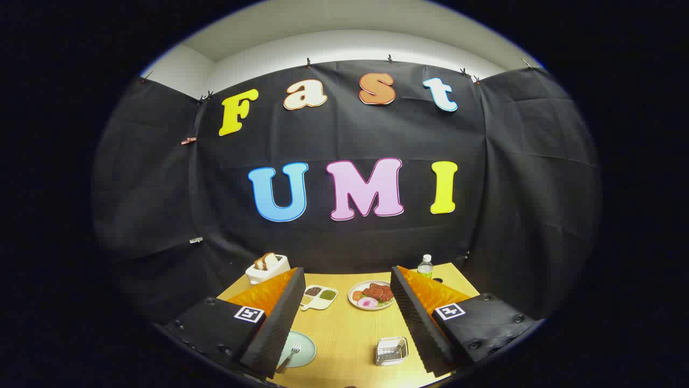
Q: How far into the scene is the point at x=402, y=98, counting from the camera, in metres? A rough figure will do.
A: 0.78
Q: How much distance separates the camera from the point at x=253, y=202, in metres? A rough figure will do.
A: 0.88
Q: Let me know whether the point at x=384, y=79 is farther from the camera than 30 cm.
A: yes
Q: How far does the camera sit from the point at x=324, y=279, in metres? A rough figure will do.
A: 0.83
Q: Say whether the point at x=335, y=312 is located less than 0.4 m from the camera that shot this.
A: no
